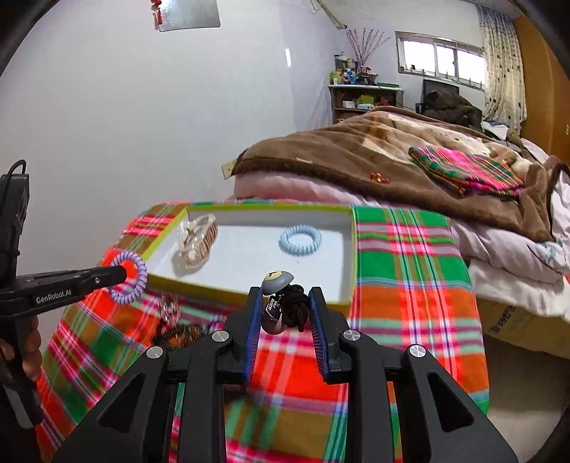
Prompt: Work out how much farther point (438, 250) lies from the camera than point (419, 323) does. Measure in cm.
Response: 6.8

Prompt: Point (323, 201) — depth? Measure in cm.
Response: 45.8

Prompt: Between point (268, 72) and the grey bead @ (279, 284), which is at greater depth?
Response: point (268, 72)

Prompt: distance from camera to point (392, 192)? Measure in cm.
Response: 41.1

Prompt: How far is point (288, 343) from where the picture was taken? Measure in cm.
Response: 18.9

